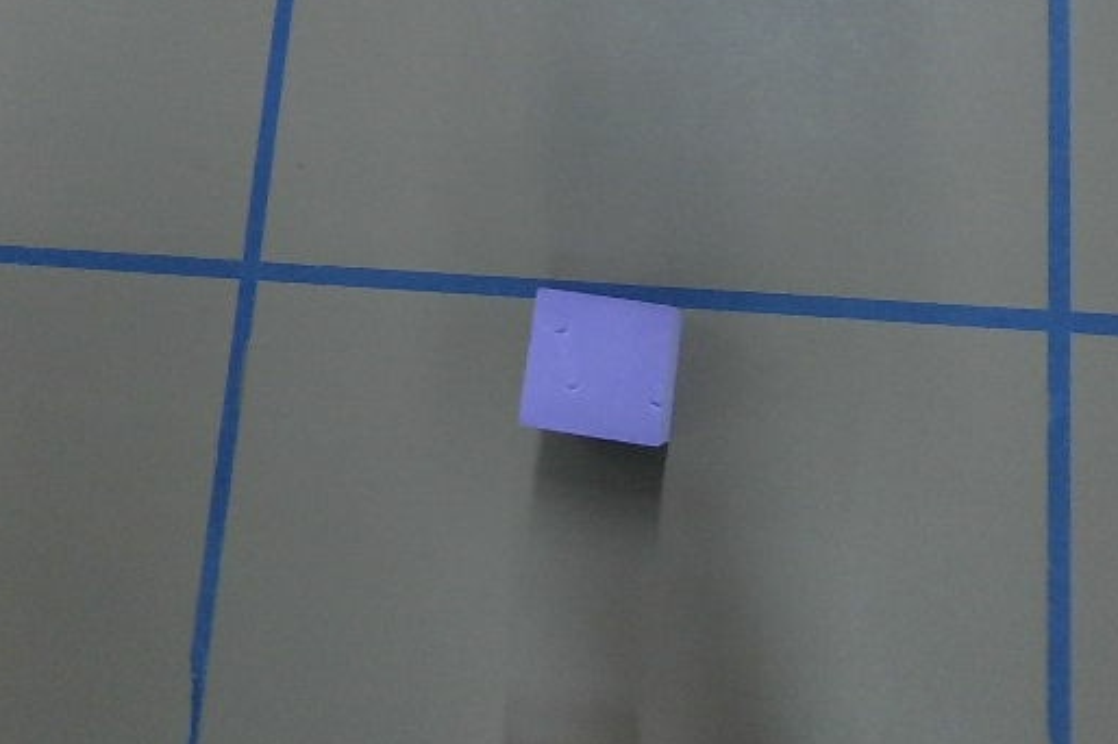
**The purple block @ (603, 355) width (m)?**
0.063

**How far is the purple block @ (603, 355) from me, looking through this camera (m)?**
0.435

